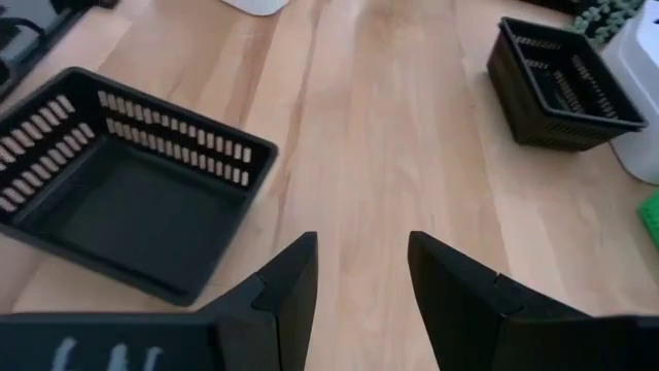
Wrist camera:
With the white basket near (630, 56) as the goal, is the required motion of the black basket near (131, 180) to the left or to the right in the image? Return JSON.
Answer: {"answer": "right"}
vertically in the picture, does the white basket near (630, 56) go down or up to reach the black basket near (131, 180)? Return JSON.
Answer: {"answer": "down"}
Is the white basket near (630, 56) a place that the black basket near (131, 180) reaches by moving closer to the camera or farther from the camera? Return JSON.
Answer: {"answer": "farther"}
